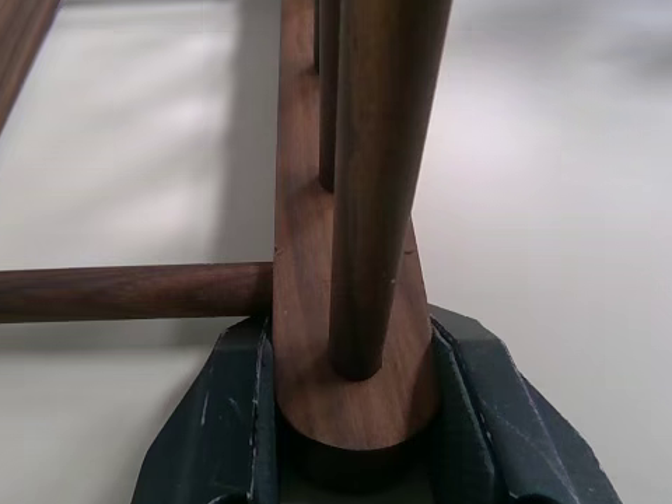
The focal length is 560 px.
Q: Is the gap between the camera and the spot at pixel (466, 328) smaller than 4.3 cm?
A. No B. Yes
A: A
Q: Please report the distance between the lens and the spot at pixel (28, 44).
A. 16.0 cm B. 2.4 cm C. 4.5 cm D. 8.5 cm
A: A
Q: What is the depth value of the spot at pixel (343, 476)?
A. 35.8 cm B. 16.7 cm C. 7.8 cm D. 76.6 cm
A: C
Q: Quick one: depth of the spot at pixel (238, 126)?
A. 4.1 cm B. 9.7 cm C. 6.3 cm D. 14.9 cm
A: D
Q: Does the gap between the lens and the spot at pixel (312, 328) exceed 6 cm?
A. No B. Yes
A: B
